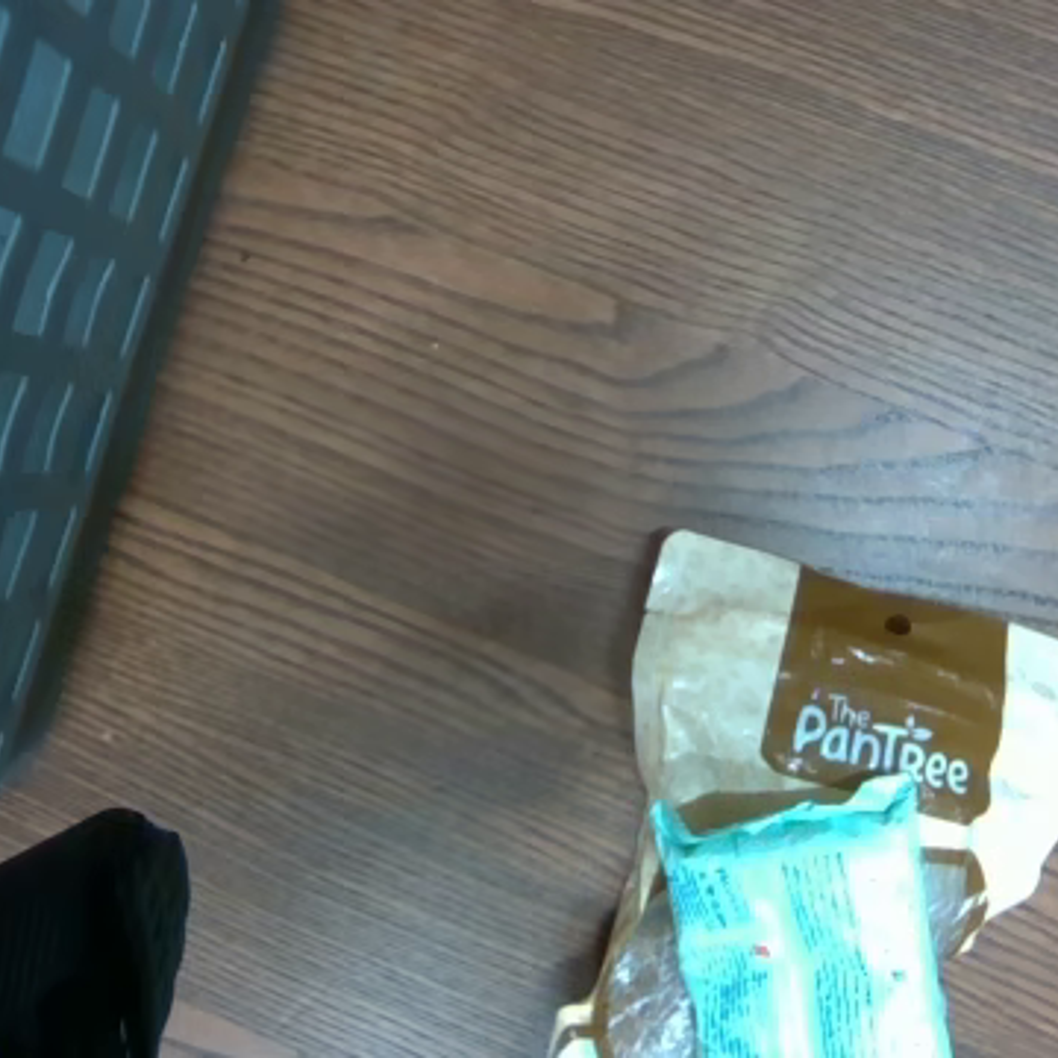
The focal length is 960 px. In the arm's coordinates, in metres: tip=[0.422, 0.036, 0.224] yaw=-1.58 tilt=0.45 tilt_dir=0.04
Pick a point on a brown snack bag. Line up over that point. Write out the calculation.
Brown snack bag: pixel (818, 680)
Where the gripper would land: (643, 639)
Offset right in the image ~ 0.053 m
Offset up in the image ~ -0.011 m
Image right, in the arm's axes = (cos(yaw), sin(yaw)) = (cos(-1.58), sin(-1.58)) = (-0.009, -1.000)
Image up, in the arm's axes = (-sin(yaw), cos(yaw)) = (1.000, -0.009)
Move = offset right * image right + offset up * image up = 0.053 * (-0.009, -1.000) + (-0.011) * (1.000, -0.009) = (-0.011, -0.053) m
New position = tip + move = (0.422, 0.036) + (-0.011, -0.053) = (0.411, -0.017) m
Distance to move = sqrt((-0.011)**2 + (-0.053)**2) = 0.054 m
Lined up to begin with (within 0.02 m)? 0.054 >= 0.02, so no
